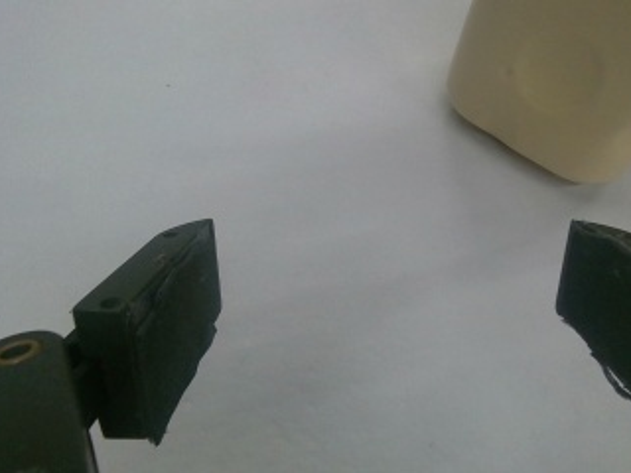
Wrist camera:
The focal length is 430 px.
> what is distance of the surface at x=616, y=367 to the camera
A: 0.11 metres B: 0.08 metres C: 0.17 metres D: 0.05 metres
B
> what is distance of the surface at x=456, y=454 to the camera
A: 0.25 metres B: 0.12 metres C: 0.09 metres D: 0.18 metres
B
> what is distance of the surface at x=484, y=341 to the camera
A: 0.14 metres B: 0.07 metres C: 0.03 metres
A
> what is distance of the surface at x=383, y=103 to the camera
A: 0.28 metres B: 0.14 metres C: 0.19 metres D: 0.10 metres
C
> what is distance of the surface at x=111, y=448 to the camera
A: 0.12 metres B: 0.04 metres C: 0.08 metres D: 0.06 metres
A
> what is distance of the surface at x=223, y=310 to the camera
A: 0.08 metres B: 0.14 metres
B
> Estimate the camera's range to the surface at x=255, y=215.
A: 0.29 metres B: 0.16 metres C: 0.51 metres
B
